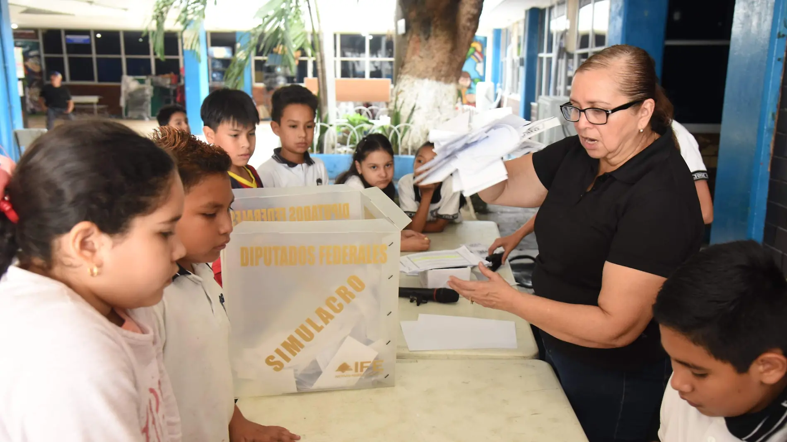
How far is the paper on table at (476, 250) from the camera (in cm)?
213.5
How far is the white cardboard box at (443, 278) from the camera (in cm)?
181.8
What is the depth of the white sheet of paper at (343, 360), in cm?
122.9
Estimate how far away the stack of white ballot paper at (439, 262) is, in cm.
194.4
